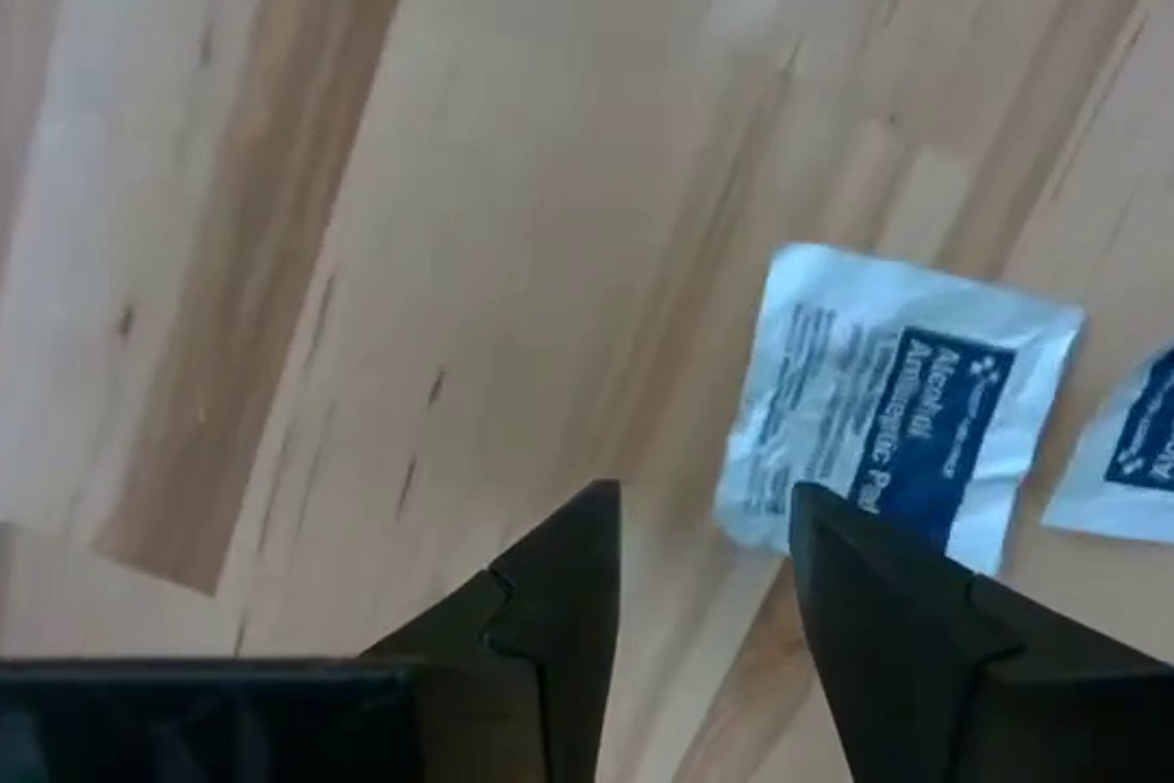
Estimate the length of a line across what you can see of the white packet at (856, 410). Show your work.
True size ~ 5.0 cm
Edge pixels: (743, 383), (1033, 454)
Size in pixels = sqrt((1033 - 743)**2 + (454 - 383)**2) = 299 px
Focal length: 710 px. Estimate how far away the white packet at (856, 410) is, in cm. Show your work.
Distance from the camera = focal length * true size / size in pixels = 710 * 5.0 / 299 = 11.9 cm
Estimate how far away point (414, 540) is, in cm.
12.1
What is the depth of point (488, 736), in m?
0.045
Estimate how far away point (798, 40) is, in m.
0.105
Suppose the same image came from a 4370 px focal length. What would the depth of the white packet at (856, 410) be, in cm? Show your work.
Distance from the camera = focal length * true size / size in pixels = 4370 * 5.0 / 299 = 73.1 cm
